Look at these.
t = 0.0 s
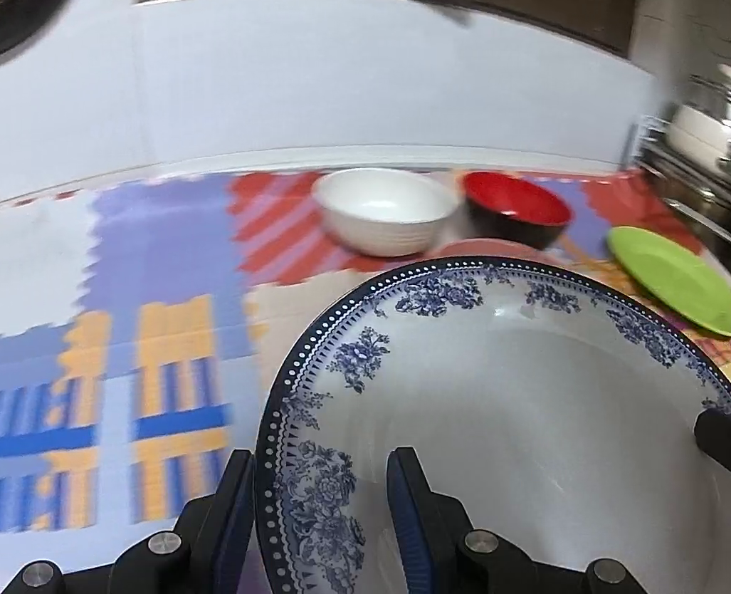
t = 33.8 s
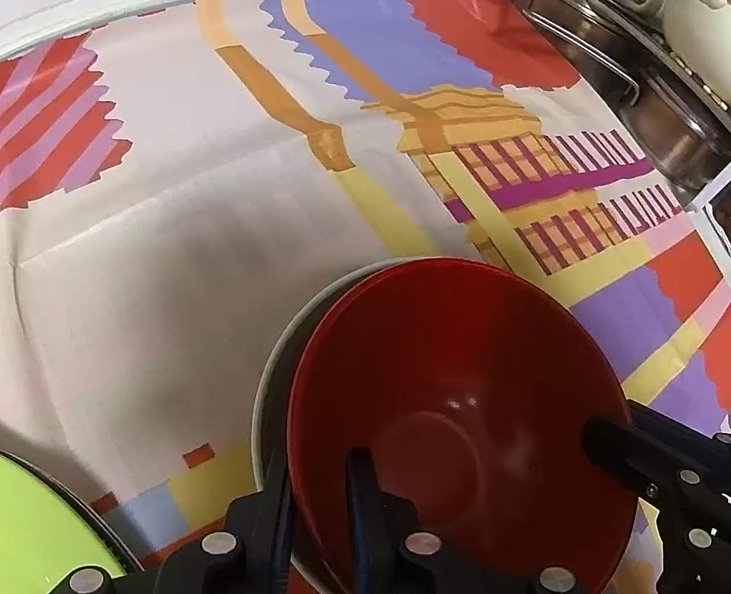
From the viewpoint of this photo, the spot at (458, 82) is 14.6 in away.
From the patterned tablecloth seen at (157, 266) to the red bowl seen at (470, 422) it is 6.7 in.
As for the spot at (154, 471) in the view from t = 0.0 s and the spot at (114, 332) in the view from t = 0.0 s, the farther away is the spot at (114, 332) in the view from t = 0.0 s.
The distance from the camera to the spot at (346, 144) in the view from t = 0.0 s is 19.6 in.
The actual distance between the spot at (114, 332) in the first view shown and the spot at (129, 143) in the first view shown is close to 9.0 in.
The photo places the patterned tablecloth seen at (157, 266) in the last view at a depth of 8.3 in.
